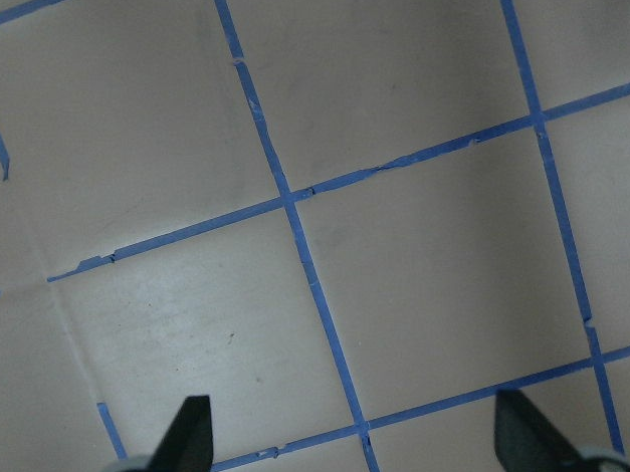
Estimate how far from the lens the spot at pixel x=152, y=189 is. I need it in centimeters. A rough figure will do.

45 centimeters

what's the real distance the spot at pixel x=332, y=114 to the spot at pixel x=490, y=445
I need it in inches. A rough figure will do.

14 inches

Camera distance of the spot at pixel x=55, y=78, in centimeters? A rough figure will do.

43 centimeters

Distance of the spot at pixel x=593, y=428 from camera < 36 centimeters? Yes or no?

no

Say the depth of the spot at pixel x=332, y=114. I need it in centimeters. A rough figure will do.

43 centimeters

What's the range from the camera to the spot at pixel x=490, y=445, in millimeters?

471 millimeters

